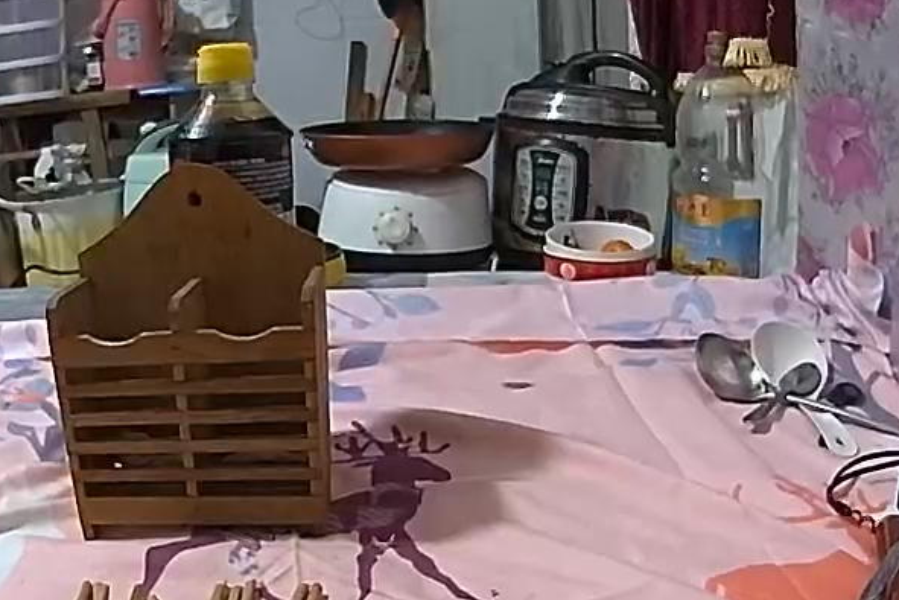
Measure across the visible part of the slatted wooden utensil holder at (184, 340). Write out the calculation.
Real size ≈ 15.0 cm
Edge pixels: (50, 354), (325, 345)
Size in the image = √((325 − 50)² + (354 − 345)²) = 275 px
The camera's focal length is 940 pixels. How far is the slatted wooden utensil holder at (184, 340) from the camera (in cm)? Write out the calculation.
Depth = focal length × real size / size in the image = 940 × 15.0 / 275 = 51.3 cm
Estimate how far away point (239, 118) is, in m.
0.526
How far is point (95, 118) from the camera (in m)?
2.244
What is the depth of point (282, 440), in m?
0.504
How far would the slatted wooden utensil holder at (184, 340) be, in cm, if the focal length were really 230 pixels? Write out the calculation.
Depth = focal length × real size / size in the image = 230 × 15.0 / 275 = 12.5 cm
